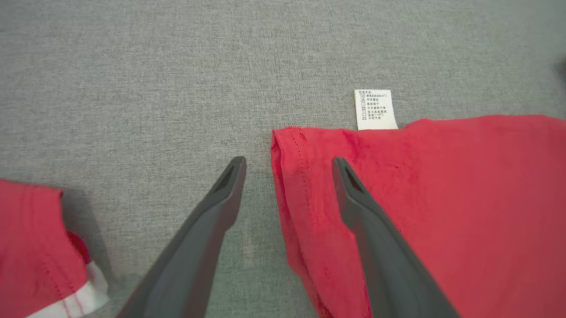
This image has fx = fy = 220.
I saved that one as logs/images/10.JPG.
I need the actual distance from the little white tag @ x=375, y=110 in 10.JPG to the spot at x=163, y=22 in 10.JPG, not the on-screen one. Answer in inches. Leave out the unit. 6.1
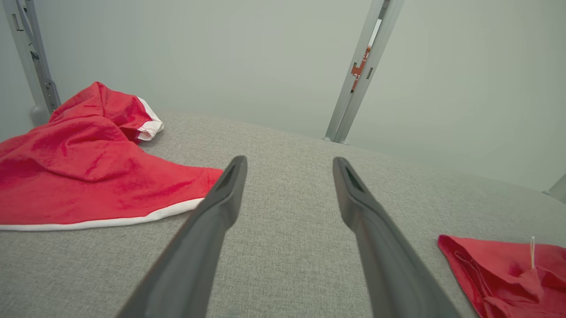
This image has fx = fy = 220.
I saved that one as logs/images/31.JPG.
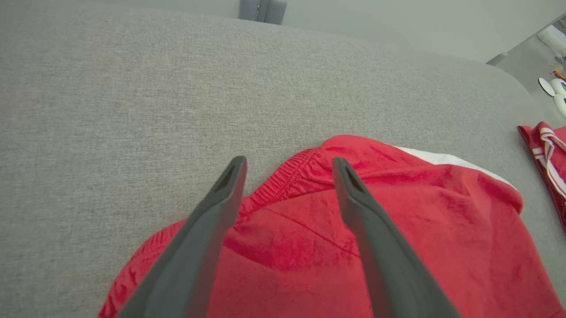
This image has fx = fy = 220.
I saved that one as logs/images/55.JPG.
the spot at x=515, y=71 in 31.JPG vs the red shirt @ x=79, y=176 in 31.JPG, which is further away spot at x=515, y=71 in 31.JPG
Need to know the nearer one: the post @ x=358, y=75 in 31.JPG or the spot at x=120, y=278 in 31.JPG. spot at x=120, y=278 in 31.JPG
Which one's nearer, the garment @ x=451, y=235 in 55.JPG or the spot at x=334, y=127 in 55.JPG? garment @ x=451, y=235 in 55.JPG
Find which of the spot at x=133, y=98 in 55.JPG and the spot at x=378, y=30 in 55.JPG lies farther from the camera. spot at x=378, y=30 in 55.JPG
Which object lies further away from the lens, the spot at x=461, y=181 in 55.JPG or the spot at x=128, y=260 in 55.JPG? spot at x=461, y=181 in 55.JPG
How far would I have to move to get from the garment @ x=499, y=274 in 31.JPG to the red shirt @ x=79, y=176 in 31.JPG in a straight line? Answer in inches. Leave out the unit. 17.3
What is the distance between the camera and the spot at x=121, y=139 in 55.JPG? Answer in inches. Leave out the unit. 6.1
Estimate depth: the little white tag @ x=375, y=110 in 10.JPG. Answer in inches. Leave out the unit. 5.7
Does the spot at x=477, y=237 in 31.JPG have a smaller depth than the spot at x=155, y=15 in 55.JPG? no
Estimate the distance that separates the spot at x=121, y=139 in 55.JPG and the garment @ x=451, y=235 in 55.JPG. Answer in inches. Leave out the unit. 10.1
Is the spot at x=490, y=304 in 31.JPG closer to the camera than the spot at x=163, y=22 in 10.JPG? no
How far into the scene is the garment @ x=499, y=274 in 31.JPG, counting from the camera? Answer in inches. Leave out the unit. 7.9
